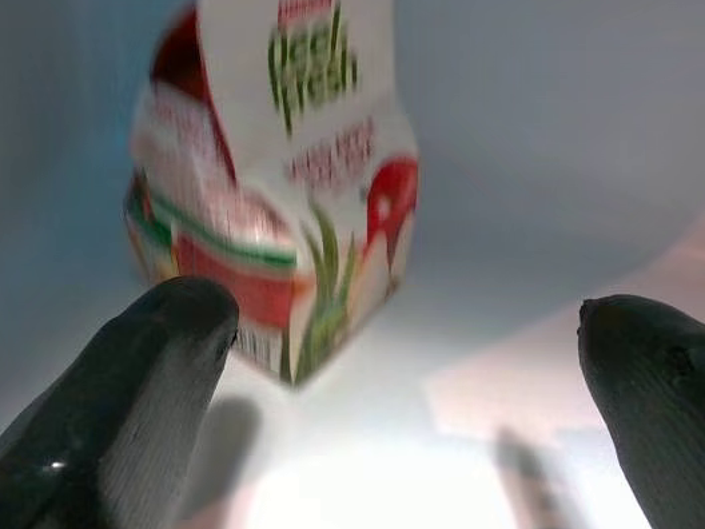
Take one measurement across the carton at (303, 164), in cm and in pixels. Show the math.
Real size: about 8.1 cm
Endpoints: (134, 164), (418, 164)
Size in the image = 418 - 134 = 284 px
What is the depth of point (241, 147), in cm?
11.7
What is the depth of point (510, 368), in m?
0.177
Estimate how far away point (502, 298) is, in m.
0.201
